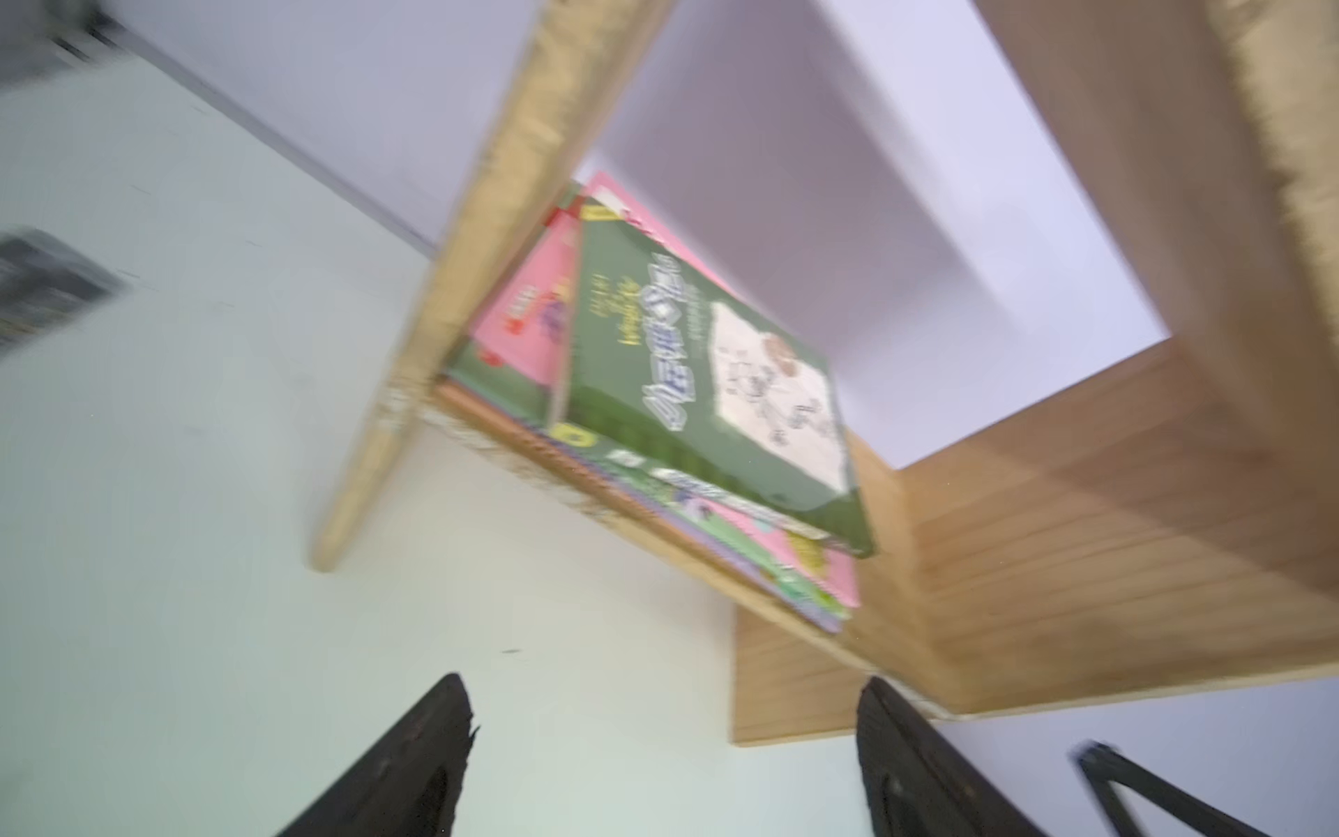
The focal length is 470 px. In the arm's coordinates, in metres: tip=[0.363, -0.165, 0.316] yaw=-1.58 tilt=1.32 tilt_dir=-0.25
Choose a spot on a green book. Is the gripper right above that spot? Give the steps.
Green book: pixel (694, 396)
Going straight down, the gripper lands at: (301, 821)
Gap right in the picture: about 0.047 m
Gap up in the picture: about 0.137 m
Picture right, in the arm's axes = (cos(yaw), sin(yaw)) = (cos(-1.58), sin(-1.58)) = (-0.009, -1.000)
Picture up, in the arm's axes = (-sin(yaw), cos(yaw)) = (1.000, -0.009)
Move = gap right * picture right + gap up * picture up = 0.047 * (-0.009, -1.000) + 0.137 * (1.000, -0.009) = (0.137, -0.048) m
Goal = tip + move = (0.363, -0.165) + (0.137, -0.048) = (0.500, -0.213) m
Length of the move = sqrt(0.137^2 + (-0.048)^2) = 0.145 m
Lined up (within 0.02 m)? 0.145 >= 0.02, so no
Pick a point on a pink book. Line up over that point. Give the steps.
Pink book: pixel (518, 326)
Going straight down, the gripper lands at: (301, 821)
Gap right in the picture: about -0.036 m (measured parallel to the ground, though from here the point appears right of the landing spot)
Gap up in the picture: about 0.135 m
Picture right, in the arm's axes = (cos(yaw), sin(yaw)) = (cos(-1.58), sin(-1.58)) = (-0.009, -1.000)
Picture up, in the arm's axes = (-sin(yaw), cos(yaw)) = (1.000, -0.009)
Move = gap right * picture right + gap up * picture up = -0.036 * (-0.009, -1.000) + 0.135 * (1.000, -0.009) = (0.135, 0.035) m
Goal = tip + move = (0.363, -0.165) + (0.135, 0.035) = (0.498, -0.130) m
Length of the move = sqrt(0.135^2 + 0.035^2) = 0.139 m
Lined up before moving (within 0.02 m)? 0.139 >= 0.02, so no
